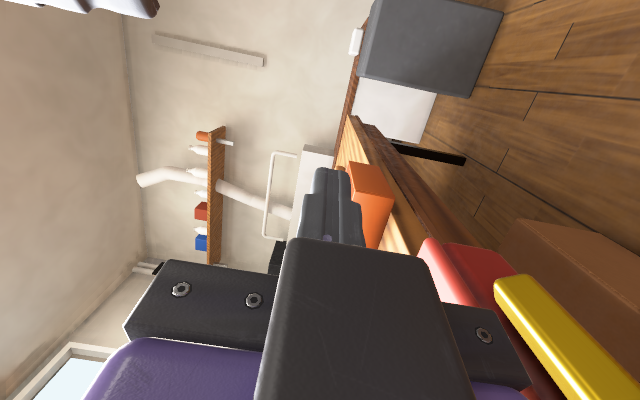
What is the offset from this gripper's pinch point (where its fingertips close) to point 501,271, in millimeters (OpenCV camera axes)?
(116, 55, 18)

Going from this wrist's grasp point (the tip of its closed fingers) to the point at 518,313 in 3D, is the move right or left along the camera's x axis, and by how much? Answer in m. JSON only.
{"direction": "right", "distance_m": 0.080}

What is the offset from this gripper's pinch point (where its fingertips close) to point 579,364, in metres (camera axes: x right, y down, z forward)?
(0.084, 0.063, -0.068)

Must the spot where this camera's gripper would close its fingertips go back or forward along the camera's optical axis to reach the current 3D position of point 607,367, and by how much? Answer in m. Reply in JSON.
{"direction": "back", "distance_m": 0.071}

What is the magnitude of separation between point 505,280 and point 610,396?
51 mm

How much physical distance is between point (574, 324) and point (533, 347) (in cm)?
1.7

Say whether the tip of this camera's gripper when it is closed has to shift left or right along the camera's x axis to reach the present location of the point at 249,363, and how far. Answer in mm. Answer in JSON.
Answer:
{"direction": "left", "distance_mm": 19}

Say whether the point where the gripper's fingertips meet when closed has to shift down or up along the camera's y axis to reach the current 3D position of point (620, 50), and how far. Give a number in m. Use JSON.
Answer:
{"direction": "up", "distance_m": 0.484}

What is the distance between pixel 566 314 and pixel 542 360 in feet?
0.068

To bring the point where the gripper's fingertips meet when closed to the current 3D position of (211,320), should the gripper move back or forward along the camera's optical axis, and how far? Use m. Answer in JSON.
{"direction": "back", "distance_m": 0.098}

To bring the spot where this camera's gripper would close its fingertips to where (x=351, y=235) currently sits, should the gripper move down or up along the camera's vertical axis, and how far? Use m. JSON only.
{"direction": "down", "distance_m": 0.021}

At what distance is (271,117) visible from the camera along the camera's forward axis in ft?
9.535

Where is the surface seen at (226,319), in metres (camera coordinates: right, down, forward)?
(-0.022, 0.028, 0.061)

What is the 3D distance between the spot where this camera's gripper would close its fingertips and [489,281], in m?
0.115

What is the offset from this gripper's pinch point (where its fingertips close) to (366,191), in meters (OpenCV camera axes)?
(0.077, -0.008, 0.307)

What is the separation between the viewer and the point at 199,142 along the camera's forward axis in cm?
305.4

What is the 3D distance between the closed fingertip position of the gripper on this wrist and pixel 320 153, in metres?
2.578

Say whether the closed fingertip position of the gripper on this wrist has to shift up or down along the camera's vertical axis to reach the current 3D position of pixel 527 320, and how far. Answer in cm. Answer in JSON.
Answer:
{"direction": "down", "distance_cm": 5.7}

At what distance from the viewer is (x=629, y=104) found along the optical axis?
2.660 ft

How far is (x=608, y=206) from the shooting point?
815 mm
